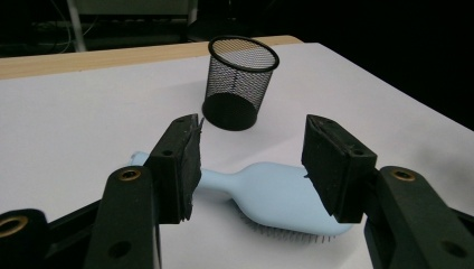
**Question:** What would you say the width of the cup @ (239, 81) is? In m, please. Just the number.
**Answer:** 0.075

**Question:** Which is at a greater distance from the camera, the cup @ (239, 81) or the brush @ (274, 193)?
**Answer:** cup

**Question:** How long is the cup @ (239, 81), measured along its longest visible side? In m, please. Just the number.
**Answer:** 0.126

